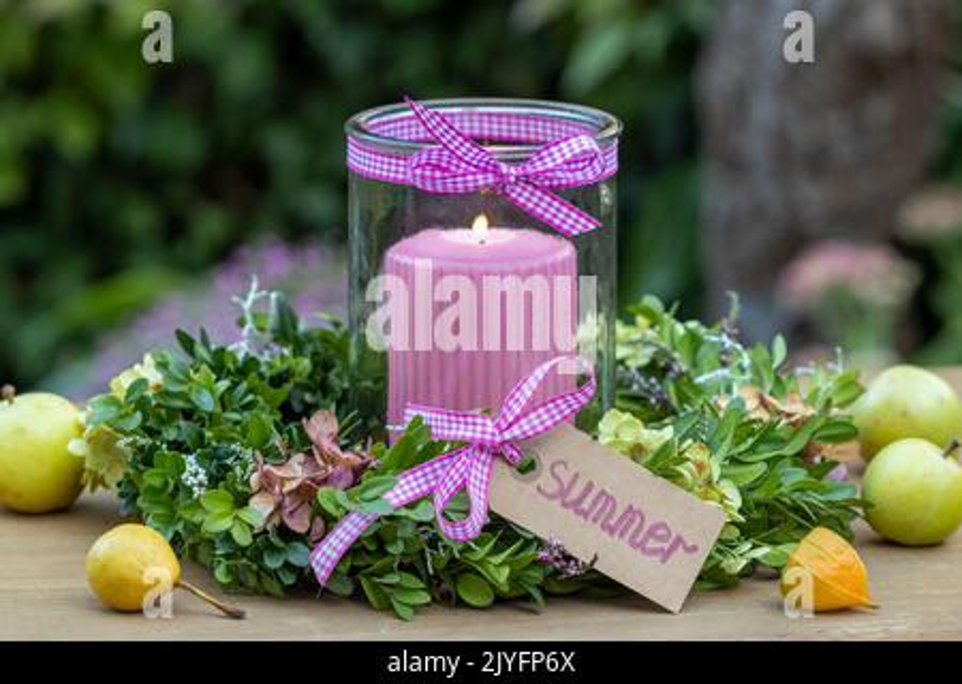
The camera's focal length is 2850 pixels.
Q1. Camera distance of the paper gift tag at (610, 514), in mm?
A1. 1011 mm

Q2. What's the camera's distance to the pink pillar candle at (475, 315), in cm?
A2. 102.2 cm

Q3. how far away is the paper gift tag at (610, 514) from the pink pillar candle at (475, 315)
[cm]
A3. 8.6 cm

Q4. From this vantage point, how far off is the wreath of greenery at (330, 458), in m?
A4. 1.020 m

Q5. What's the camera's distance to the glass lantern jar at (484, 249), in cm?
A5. 102.8 cm

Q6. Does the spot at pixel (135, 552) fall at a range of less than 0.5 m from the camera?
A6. No

